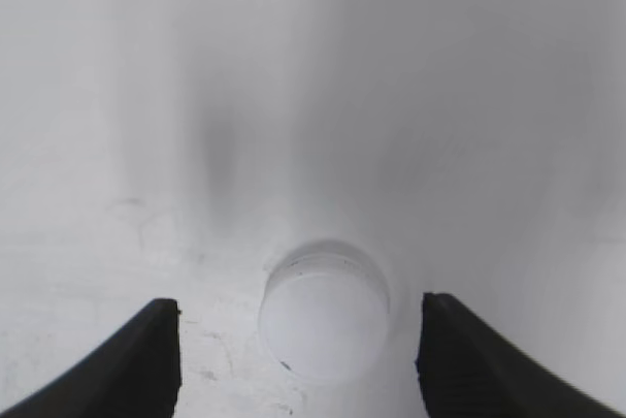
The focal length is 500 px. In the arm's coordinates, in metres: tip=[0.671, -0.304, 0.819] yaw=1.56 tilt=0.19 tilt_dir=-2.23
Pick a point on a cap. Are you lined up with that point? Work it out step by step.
Cap: pixel (324, 308)
Going straight down, the gripper lands at: (315, 278)
Offset right in the image ≈ 0.002 m
Offset up in the image ≈ -0.010 m
Image right, in the arm's axes = (cos(yaw), sin(yaw)) = (cos(1.56), sin(1.56)) = (0.011, 1.000)
Image up, in the arm's axes = (-sin(yaw), cos(yaw)) = (-1.000, 0.011)
Move = offset right × image right + offset up × image up = 0.002 × (0.011, 1.000) + (-0.010) × (-1.000, 0.011) = (0.010, 0.002) m
New position = tip + move = (0.671, -0.304) + (0.010, 0.002) = (0.681, -0.302) m
Length of the move = √(0.010² + 0.002²) = 0.010 m
Lined up (within 0.02 m)? 0.010 < 0.02, so yes
